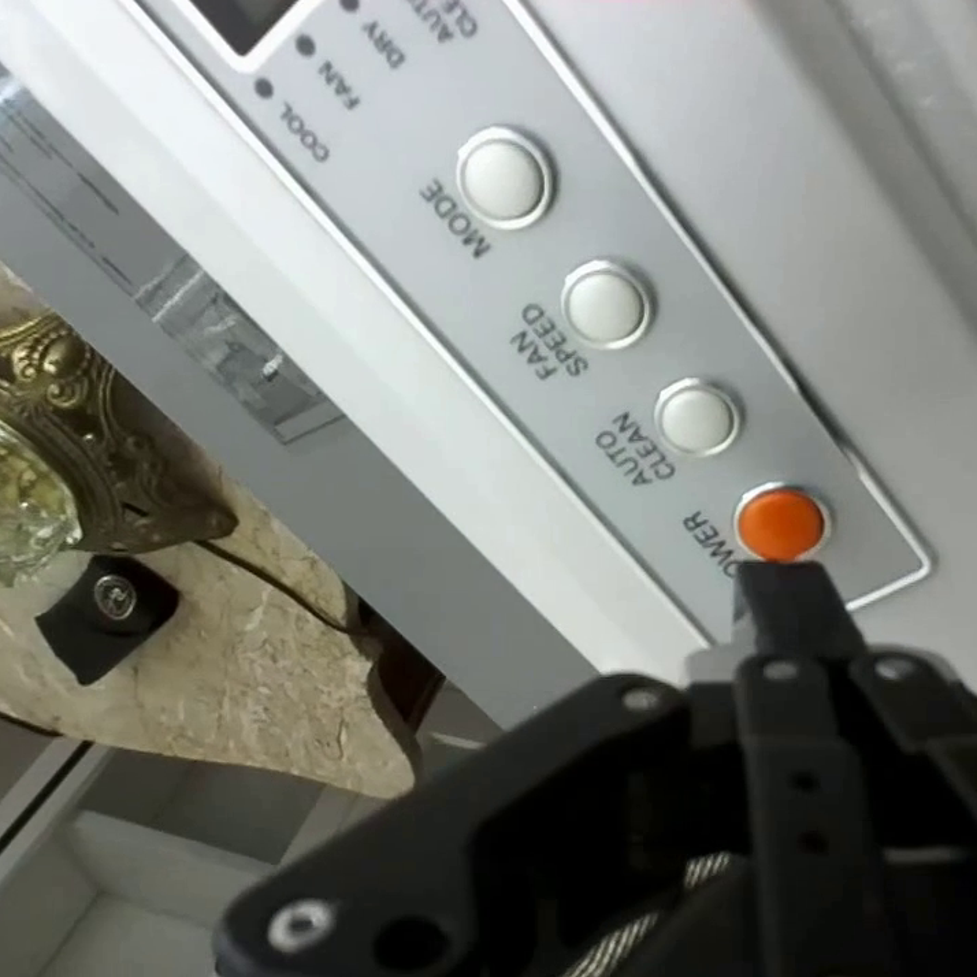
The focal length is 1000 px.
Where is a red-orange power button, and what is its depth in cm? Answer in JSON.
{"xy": [782, 526], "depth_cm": 18.1}
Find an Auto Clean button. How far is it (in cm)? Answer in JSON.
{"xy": [697, 416], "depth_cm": 17.2}
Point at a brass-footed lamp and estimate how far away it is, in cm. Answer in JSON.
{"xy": [30, 396], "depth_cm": 56.5}
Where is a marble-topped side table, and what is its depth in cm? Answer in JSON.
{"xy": [257, 684], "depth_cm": 79.7}
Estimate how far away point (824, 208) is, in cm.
15.0
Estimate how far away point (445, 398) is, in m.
0.179
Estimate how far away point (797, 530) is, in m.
0.181
